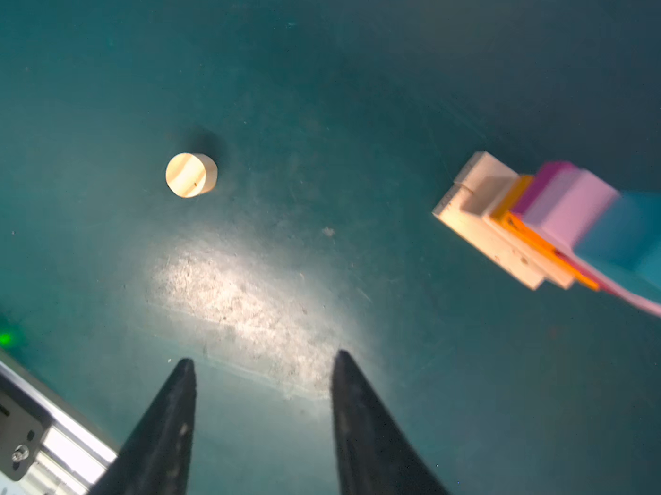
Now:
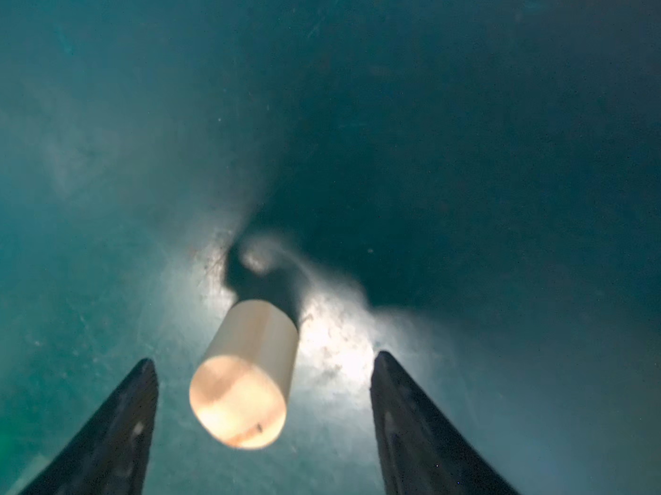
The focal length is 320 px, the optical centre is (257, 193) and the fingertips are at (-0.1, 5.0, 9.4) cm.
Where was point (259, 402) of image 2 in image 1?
[197, 166]
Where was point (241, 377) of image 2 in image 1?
[190, 159]
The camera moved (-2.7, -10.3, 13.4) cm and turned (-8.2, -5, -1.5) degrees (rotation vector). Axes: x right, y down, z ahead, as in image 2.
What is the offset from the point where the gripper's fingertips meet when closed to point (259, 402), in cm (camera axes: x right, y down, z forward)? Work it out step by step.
Match in image 1: (197, 166)
Lens distortion: small
Without the rotation = (197, 166) rotated by (8.2, 5, 1.5) degrees = (226, 118)
Disparity in y = 118 − 402 = -284 px
Pixels from centre = 118 − 193 = -75 px
Depth = (focal length × move down − pixels from centre × move ahead) ÷ disparity = (320 × (-10.3) − (-75) × 13.4) ÷ (-284) = (-3296 − (-1005)) ÷ (-284) = -2291 ÷ (-284) = 8.1 cm
Right of the camera ≈ 0.0 cm
Down from the camera ≈ 5.0 cm
From the fingertips = (right, down, depth) − fingertips = (0.0, 5.0, 8.1) − (-0.1, 5.0, 9.4) = (0.1, 0.0, -1.3) cm
If I closed now, would that point be between the fingertips? yes
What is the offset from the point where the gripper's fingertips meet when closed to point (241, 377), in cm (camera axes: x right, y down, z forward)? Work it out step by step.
Match in image 1: (190, 159)
Lens distortion: small
Without the rotation = (190, 159) rotated by (8.2, 5, 1.5) degrees = (219, 111)
Disparity in y = 111 − 377 = -266 px
Pixels from centre = 111 − 193 = -82 px
Depth = (focal length × move down − pixels from centre × move ahead) ÷ disparity = (320 × (-10.3) − (-82) × 13.4) ÷ (-266) = (-3296 − (-1098.8)) ÷ (-266) = -2197.2 ÷ (-266) = 8.3 cm
Right of the camera ≈ -0.4 cm
Down from the camera ≈ 4.5 cm
From the fingertips = (right, down, depth) − fingertips = (-0.4, 4.5, 8.3) − (-0.1, 5.0, 9.4) = (-0.3, -0.5, -1.1) cm
If I closed now, would that point be between the fingertips? maybe
